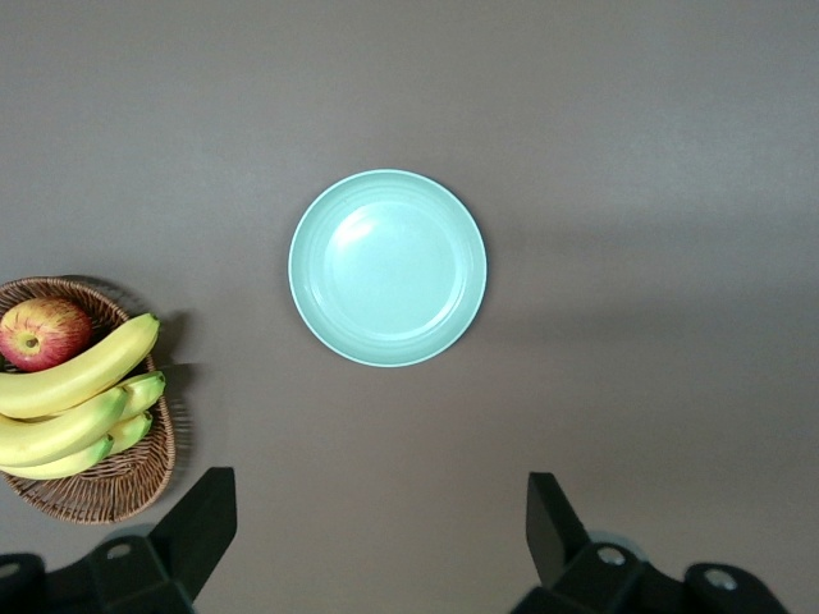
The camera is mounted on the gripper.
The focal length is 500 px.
1. Does the left half of the photo contain less or more of the red-yellow apple than the right half?
more
2. If the gripper is at the image centre, which way, left or right, must it move in the image to reach the red-yellow apple?
left
